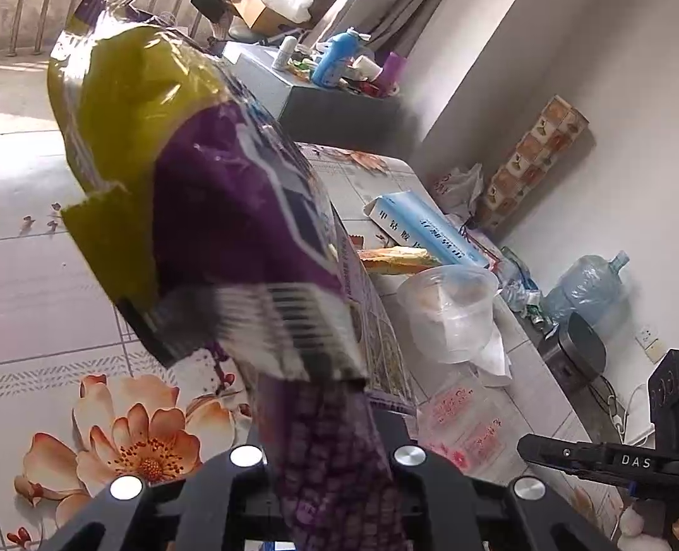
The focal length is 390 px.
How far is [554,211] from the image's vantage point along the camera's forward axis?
1.621 meters

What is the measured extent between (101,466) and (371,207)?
383 mm

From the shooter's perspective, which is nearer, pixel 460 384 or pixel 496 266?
pixel 460 384

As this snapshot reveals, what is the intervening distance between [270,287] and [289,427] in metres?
0.025

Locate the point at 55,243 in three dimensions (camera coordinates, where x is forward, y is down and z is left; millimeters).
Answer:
(234, -26, 212)

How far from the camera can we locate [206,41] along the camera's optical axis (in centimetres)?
184.2

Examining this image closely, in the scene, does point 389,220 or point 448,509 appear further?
point 389,220

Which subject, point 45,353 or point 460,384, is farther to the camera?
point 460,384

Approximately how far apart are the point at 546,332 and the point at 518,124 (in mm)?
974

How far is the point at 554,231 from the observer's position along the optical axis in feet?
5.381

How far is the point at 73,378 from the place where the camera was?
0.183 meters

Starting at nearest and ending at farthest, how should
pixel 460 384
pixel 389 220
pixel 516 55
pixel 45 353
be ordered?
pixel 45 353
pixel 460 384
pixel 389 220
pixel 516 55

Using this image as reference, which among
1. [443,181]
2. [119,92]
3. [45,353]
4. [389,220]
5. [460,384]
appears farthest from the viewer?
[443,181]

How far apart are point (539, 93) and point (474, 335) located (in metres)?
1.782

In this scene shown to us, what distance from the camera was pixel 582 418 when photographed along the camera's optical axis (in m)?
1.216

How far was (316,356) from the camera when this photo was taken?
2.50 inches

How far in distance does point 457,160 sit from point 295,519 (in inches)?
68.41

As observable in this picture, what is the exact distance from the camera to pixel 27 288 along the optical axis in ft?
0.656

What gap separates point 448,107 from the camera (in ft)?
4.378

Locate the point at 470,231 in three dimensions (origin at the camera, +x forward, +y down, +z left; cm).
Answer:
(156.2, -18.5, -55.1)

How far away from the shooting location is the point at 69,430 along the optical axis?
16.2 centimetres

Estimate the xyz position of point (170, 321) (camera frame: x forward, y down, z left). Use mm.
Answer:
(66, 8, 31)

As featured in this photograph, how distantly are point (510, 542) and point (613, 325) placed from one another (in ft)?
6.180
